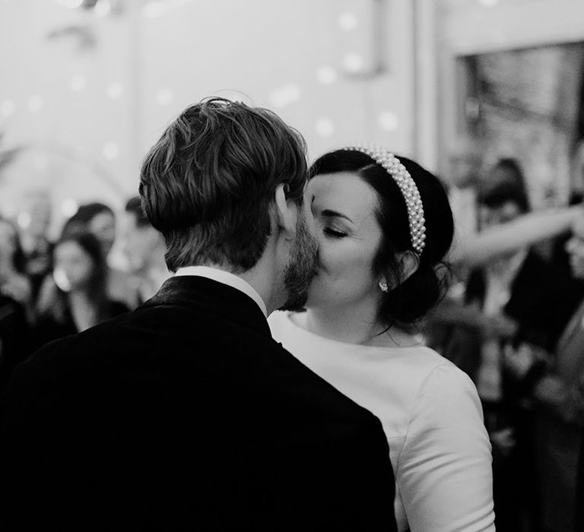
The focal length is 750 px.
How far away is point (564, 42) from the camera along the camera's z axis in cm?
251

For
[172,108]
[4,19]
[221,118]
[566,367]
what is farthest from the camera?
[4,19]

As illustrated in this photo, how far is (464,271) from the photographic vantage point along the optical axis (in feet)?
8.75

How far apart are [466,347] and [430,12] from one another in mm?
1237

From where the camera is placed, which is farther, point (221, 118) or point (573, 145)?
point (573, 145)

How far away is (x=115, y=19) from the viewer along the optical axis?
4008 mm

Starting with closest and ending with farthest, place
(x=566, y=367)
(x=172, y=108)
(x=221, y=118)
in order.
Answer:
(x=221, y=118) < (x=566, y=367) < (x=172, y=108)

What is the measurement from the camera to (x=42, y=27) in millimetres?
4312

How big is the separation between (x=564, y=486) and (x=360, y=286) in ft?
4.53

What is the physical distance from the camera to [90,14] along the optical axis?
13.5 ft

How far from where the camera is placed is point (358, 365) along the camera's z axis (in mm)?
1553

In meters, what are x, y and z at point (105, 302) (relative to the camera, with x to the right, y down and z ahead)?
(-0.98, 0.19, 3.94)

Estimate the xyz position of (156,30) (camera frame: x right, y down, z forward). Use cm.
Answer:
(-69, -120, 382)

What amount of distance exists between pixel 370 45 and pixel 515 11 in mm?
561

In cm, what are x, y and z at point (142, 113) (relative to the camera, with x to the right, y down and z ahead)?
(-78, -79, 391)

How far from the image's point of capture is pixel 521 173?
101 inches

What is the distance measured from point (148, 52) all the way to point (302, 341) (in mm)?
2627

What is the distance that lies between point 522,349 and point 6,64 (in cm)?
350

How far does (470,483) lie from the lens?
1.33 m

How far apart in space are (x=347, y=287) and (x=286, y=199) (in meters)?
0.39

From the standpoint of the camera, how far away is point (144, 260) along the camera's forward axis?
12.5ft

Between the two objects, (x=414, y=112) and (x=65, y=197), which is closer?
(x=414, y=112)

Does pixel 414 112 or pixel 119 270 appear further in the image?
pixel 119 270
